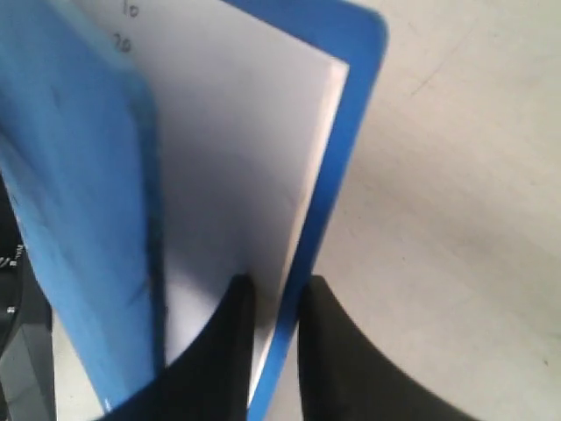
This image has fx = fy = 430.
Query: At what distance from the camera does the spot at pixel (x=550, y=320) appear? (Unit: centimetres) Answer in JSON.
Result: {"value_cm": 10.7}
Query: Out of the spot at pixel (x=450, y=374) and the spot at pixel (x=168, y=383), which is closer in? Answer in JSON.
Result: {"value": "spot at pixel (x=168, y=383)"}
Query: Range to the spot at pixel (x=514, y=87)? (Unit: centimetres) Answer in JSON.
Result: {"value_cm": 12.7}
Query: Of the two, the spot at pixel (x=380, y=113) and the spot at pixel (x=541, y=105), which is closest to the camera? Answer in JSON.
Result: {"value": "spot at pixel (x=541, y=105)"}
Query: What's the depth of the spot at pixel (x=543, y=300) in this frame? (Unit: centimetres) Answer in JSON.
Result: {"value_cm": 10.9}
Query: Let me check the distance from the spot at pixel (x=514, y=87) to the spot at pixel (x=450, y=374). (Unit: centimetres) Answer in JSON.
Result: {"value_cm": 8.4}
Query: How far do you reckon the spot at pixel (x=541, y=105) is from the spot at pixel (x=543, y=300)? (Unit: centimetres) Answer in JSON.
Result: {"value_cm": 5.2}
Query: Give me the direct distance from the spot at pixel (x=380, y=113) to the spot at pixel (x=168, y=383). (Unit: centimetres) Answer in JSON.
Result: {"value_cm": 12.6}
